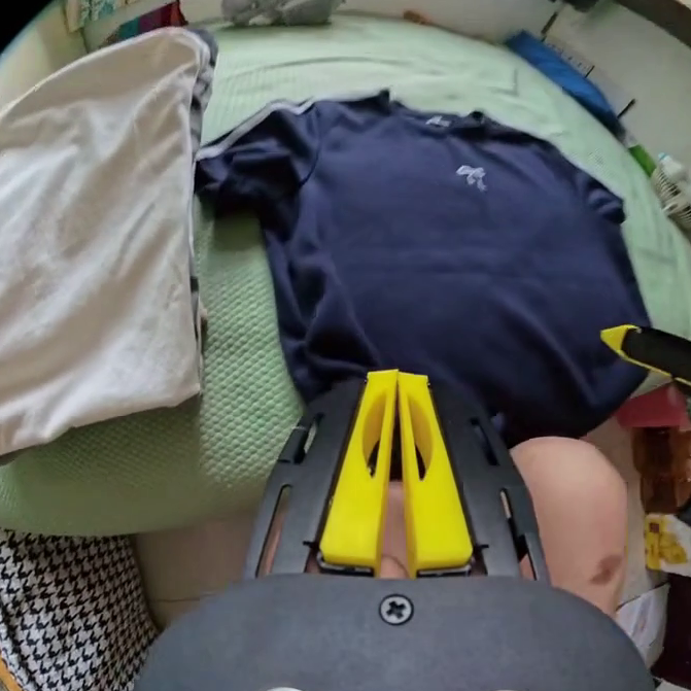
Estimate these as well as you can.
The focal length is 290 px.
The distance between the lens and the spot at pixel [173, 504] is 26.2 cm.
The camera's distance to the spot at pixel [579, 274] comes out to 34.6 cm.
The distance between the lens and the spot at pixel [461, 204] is 37.0 cm.
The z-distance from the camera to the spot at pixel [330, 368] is 26.3 cm.
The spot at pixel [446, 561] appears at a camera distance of 5.2 cm.
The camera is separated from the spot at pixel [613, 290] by 34.1 cm.
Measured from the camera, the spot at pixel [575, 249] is 36.1 cm away.
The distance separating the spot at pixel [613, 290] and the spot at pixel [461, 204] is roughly 29.4 cm.
